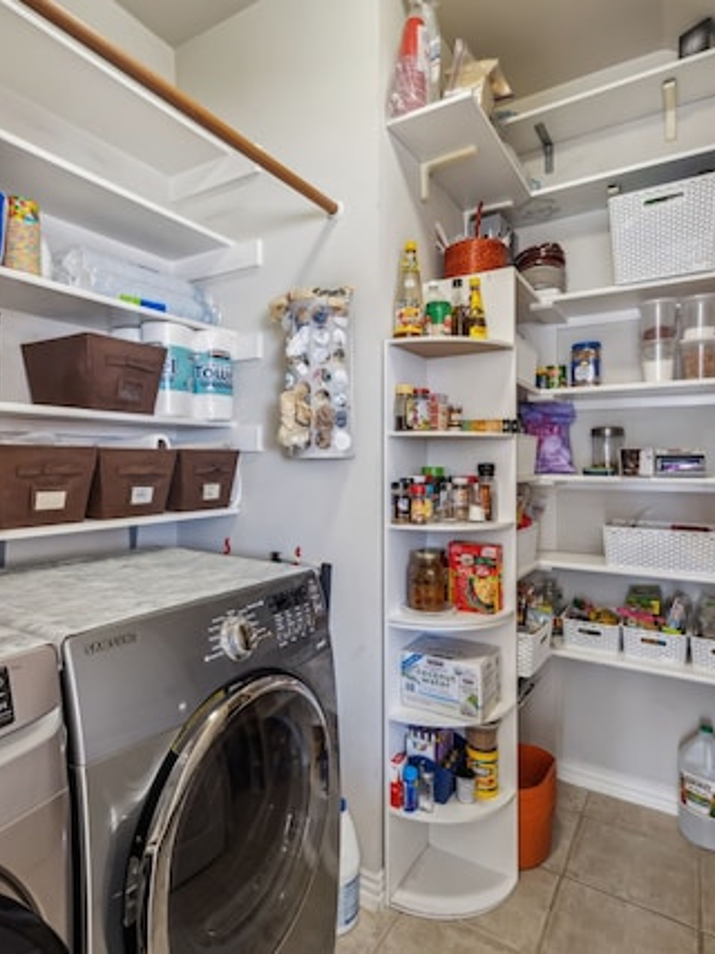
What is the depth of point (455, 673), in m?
1.608
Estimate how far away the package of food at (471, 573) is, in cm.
166.0
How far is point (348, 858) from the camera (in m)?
1.551
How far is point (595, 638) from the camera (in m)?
2.004
